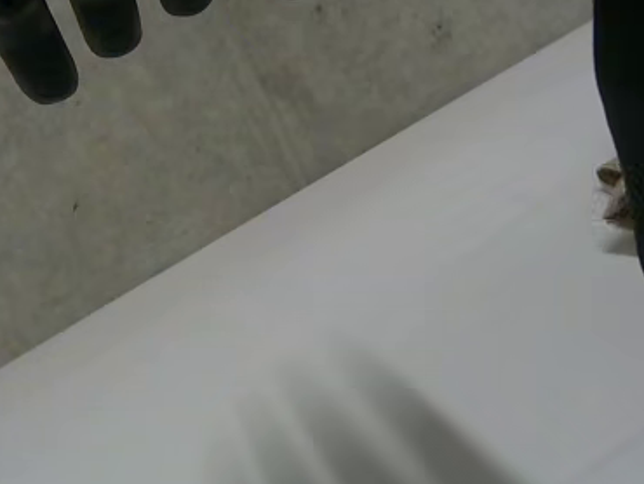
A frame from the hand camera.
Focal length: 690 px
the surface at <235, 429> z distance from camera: 16 inches
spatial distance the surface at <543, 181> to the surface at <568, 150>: 2 inches
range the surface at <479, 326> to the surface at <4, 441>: 15 inches
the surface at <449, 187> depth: 22 inches
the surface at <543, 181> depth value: 20 inches
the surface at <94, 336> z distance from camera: 24 inches
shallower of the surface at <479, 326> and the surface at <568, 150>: The surface at <479, 326>
